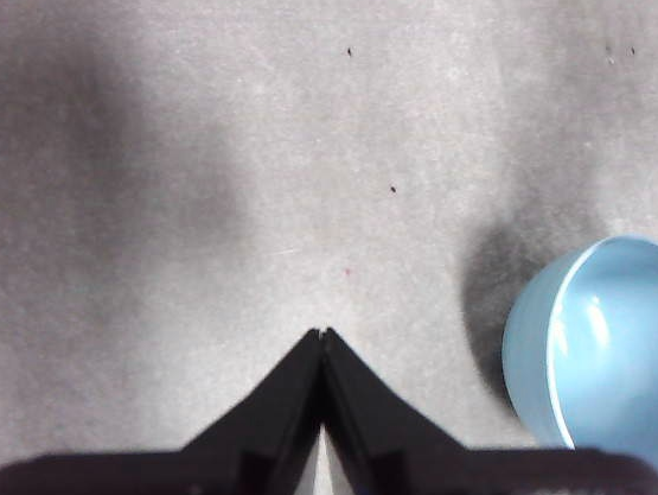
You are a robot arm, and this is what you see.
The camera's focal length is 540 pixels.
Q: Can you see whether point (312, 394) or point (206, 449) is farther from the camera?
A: Point (312, 394)
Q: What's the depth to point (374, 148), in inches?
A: 10.6 in
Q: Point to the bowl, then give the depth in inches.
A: (604, 354), 12.5 in
